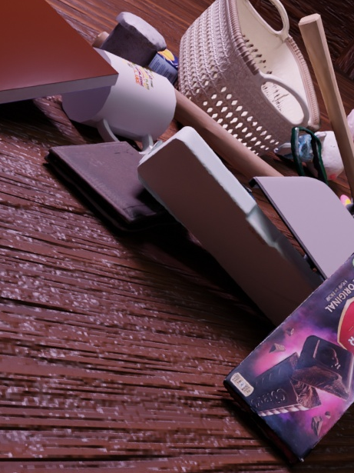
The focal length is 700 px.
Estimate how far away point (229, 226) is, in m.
0.565
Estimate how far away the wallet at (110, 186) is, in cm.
62.0
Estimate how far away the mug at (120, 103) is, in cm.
71.6
